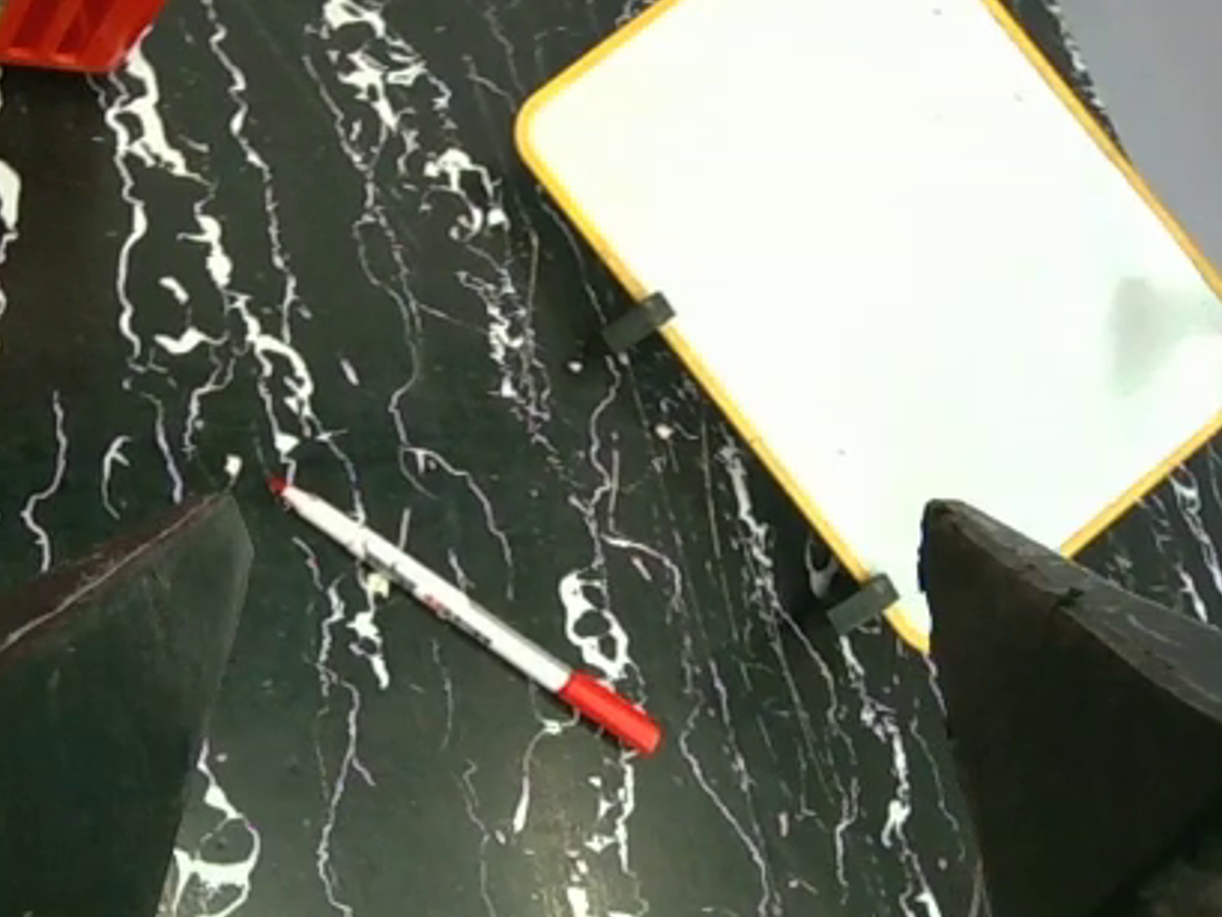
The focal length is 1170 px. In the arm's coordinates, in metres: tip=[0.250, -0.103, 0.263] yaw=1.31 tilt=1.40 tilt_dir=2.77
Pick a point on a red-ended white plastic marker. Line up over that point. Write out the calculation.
Red-ended white plastic marker: pixel (578, 688)
Spot straight below the gripper: (130, 781)
Offset right in the image: about 0.148 m
Offset up in the image: about 0.045 m
Image right, in the arm's axes = (cos(yaw), sin(yaw)) = (cos(1.31), sin(1.31)) = (0.258, 0.966)
Image up, in the arm's axes = (-sin(yaw), cos(yaw)) = (-0.966, 0.258)
Move = offset right * image right + offset up * image up = 0.148 * (0.258, 0.966) + 0.045 * (-0.966, 0.258) = (-0.005, 0.155) m
Goal = tip + move = (0.250, -0.103) + (-0.005, 0.155) = (0.245, 0.052) m
Distance to move = sqrt((-0.005)^2 + 0.155^2) = 0.155 m
Lined up to begin with (within 0.02 m)? 0.155 >= 0.02, so no
